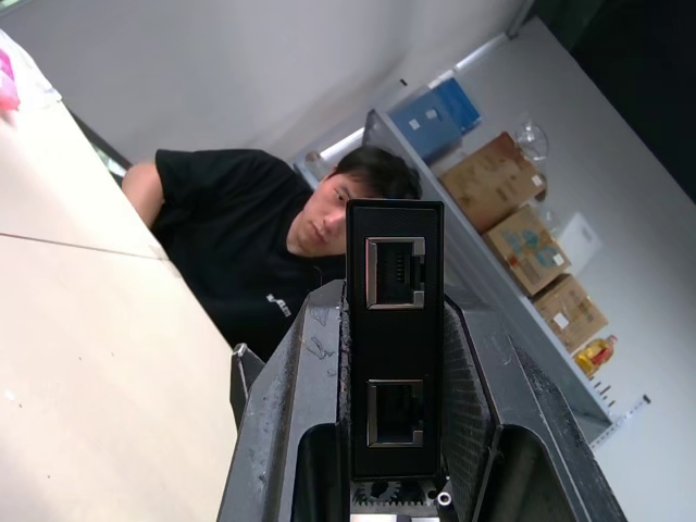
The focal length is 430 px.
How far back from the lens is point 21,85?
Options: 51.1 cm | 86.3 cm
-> 51.1 cm
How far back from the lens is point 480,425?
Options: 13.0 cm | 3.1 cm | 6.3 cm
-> 6.3 cm
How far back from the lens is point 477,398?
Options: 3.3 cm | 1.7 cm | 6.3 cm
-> 6.3 cm
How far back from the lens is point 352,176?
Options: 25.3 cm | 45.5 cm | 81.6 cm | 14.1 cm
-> 81.6 cm
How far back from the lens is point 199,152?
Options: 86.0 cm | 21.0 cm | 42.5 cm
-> 86.0 cm
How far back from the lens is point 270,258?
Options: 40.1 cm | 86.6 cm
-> 86.6 cm
